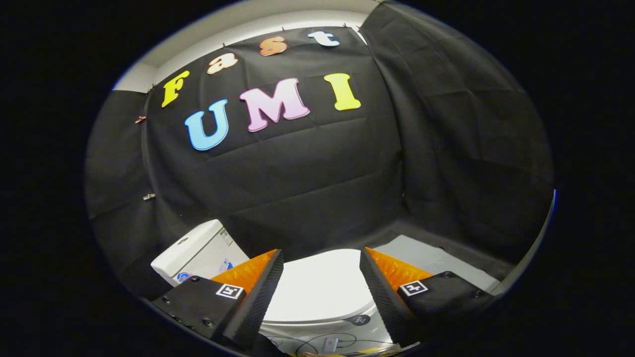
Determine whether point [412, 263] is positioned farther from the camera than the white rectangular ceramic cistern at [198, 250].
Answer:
Yes
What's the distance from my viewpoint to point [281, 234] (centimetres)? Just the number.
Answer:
92.3
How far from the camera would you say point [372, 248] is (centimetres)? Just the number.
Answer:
98.9
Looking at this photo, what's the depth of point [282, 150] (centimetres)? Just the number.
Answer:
81.5
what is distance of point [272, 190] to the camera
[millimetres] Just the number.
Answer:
854
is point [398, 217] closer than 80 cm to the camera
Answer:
No
